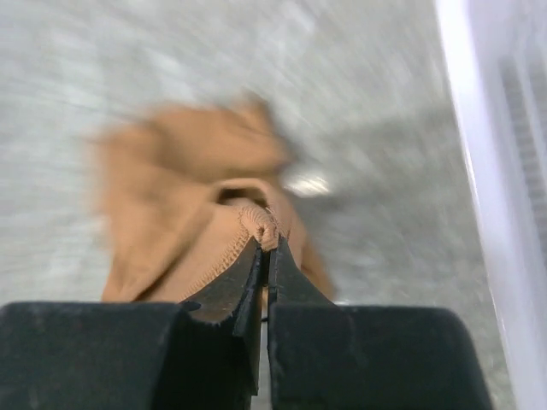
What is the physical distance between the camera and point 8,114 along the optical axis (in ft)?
1.50

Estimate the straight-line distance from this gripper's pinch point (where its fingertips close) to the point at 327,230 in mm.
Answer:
154

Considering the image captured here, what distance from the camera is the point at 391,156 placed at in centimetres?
27.8

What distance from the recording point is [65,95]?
1.376 ft

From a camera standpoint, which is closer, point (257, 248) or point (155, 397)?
point (155, 397)

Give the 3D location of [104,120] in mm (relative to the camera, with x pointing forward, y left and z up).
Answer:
(394, 208, 99)

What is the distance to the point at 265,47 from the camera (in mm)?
321

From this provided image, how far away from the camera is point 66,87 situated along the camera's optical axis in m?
0.42

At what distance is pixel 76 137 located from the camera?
0.41m

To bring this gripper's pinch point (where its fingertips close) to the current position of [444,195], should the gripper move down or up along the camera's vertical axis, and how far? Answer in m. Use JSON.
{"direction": "up", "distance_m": 0.025}

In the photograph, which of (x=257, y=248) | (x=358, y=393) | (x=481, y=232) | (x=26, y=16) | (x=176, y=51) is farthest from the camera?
(x=26, y=16)

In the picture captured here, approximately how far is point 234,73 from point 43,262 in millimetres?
343

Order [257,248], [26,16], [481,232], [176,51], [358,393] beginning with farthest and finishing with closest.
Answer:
1. [26,16]
2. [176,51]
3. [481,232]
4. [257,248]
5. [358,393]

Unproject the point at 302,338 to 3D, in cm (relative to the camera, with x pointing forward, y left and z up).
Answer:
(3.1, -0.2, -1.3)

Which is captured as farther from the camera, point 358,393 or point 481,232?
point 481,232

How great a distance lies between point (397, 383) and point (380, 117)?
278mm

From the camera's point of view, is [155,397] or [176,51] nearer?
[155,397]

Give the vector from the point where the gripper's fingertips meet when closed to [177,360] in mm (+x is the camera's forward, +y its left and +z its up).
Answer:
(-114, 6, 2)

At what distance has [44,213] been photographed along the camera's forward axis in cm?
42.8

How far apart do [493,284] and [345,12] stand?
0.26m

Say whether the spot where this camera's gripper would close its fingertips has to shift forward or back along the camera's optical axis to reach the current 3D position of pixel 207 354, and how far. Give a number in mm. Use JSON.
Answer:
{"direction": "back", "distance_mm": 102}

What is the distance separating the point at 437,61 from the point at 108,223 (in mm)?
342

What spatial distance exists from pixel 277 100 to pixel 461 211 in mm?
185

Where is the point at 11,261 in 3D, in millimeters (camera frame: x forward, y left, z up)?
(449, 364, -79)

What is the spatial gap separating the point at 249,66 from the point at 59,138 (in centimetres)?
27.1

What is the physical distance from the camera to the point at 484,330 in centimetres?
25.0

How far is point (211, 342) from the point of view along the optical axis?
0.154ft
